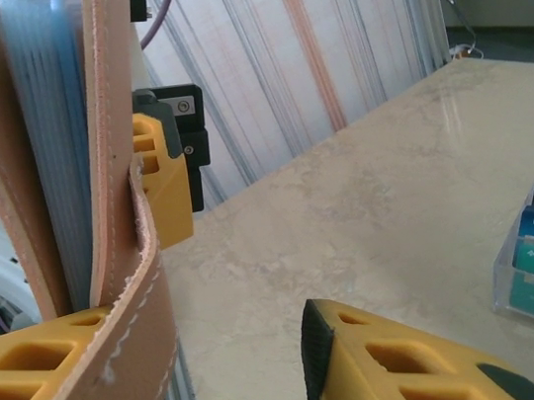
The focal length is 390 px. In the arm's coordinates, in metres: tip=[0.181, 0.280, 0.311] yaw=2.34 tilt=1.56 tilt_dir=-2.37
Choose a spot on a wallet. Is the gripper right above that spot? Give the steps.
Wallet: pixel (119, 377)
Going straight down, the gripper lands at: (220, 317)
Gap right in the picture ~ -0.010 m
Gap up in the picture ~ -0.024 m
Picture right, in the arm's axes = (cos(yaw), sin(yaw)) = (cos(2.34), sin(2.34)) = (-0.696, 0.718)
Picture up, in the arm's axes = (-sin(yaw), cos(yaw)) = (-0.718, -0.696)
Move = gap right * picture right + gap up * picture up = -0.010 * (-0.696, 0.718) + (-0.024) * (-0.718, -0.696) = (0.024, 0.010) m
Goal = tip + move = (0.181, 0.280) + (0.024, 0.010) = (0.205, 0.290) m
Distance to move = sqrt(0.024**2 + 0.010**2) = 0.026 m
Lined up (within 0.02 m)? 0.026 >= 0.02, so no
